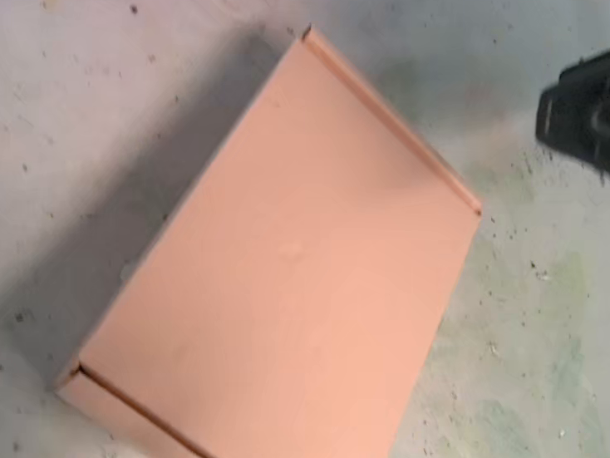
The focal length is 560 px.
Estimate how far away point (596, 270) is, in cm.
33.4
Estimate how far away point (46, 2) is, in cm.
21.6
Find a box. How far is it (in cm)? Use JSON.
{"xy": [248, 361], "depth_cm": 17.8}
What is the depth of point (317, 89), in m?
0.212
